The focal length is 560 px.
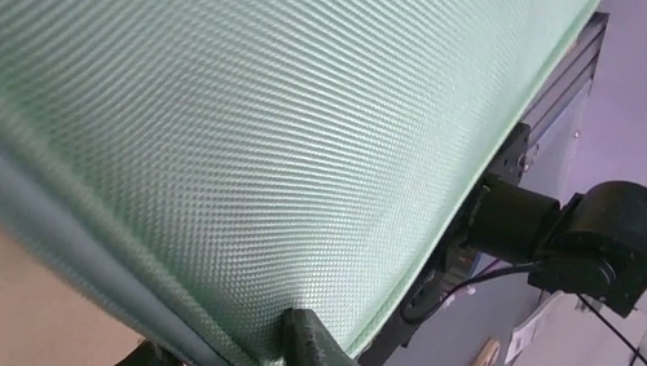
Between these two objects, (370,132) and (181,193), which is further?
(370,132)

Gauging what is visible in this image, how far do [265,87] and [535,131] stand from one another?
0.54m

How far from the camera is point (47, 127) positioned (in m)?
0.07

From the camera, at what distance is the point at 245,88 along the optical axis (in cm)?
9.0

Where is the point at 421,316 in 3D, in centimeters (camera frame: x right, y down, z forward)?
(8.2, 11.4, 47.4)

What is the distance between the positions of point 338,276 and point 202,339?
0.130 feet

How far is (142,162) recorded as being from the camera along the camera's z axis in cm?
8.0

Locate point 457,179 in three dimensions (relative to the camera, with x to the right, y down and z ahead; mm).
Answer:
(41, -1, 177)

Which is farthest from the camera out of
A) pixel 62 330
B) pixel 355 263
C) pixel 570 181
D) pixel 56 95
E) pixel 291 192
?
pixel 570 181

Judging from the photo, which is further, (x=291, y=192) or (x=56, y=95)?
(x=291, y=192)

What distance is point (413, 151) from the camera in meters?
0.14

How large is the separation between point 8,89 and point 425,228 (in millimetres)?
129

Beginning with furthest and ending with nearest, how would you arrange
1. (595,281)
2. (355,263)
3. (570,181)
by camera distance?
(570,181) → (595,281) → (355,263)

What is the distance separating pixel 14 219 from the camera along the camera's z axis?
7.0 centimetres

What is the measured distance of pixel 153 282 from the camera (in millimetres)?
89

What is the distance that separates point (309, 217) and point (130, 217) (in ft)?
0.14

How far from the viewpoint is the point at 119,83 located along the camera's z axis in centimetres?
7.3

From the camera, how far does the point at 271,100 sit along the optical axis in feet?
0.31

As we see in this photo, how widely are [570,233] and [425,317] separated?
0.14 metres

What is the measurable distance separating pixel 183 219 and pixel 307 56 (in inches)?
1.39

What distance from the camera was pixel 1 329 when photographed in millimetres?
175

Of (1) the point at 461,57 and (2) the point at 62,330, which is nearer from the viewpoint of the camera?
(1) the point at 461,57

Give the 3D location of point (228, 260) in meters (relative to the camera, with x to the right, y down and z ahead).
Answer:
(-0.018, 0.014, 0.101)
